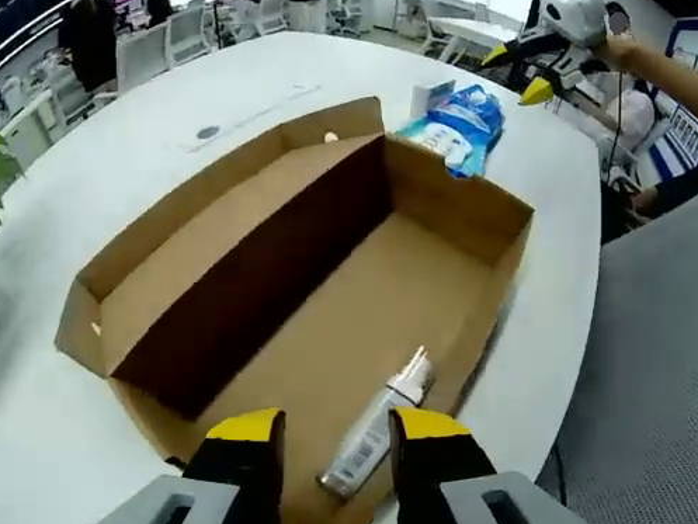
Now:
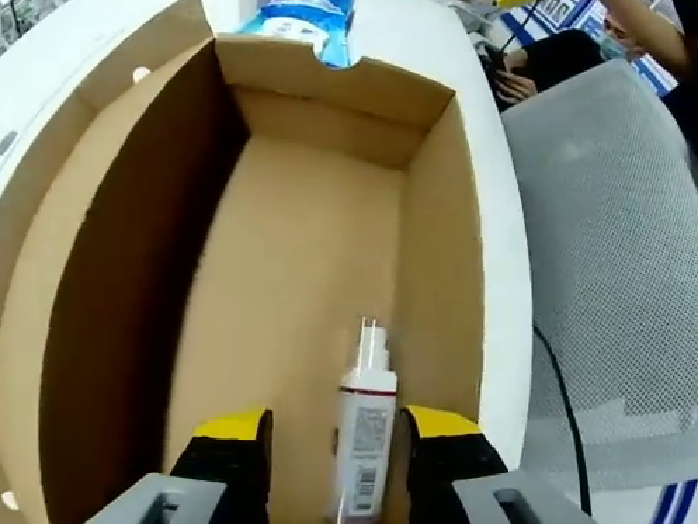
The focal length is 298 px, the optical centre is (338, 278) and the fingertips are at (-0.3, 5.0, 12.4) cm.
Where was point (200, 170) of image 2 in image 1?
[351, 219]
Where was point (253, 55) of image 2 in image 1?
[405, 154]
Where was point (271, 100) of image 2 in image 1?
[413, 187]
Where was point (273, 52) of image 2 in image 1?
[418, 156]
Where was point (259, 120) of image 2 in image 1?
[402, 199]
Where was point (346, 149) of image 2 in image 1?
[455, 240]
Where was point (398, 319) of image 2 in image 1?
[449, 358]
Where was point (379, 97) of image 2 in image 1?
[483, 206]
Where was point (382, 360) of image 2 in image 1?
[420, 378]
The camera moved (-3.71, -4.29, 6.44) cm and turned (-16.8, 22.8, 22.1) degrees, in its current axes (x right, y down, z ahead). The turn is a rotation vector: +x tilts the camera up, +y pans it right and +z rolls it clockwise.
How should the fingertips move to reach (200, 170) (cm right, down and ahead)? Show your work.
Match in image 1: (351, 219)
Lens distortion: too large to triangulate
Depth ≈ 16.5 cm
Right of the camera ≈ -8.8 cm
Down from the camera ≈ -6.8 cm
From the fingertips = (right, down, depth) − fingertips = (-8.8, -6.8, 16.5) − (-0.3, 5.0, 12.4) = (-8.5, -11.8, 4.1) cm
Between the fingers? no
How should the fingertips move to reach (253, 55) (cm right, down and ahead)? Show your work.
Match in image 1: (405, 154)
Lens distortion: too large to triangulate
Depth ≈ 13.3 cm
Right of the camera ≈ -5.0 cm
Down from the camera ≈ -13.1 cm
From the fingertips = (right, down, depth) − fingertips = (-5.0, -13.1, 13.3) − (-0.3, 5.0, 12.4) = (-4.7, -18.1, 0.9) cm
Between the fingers? no
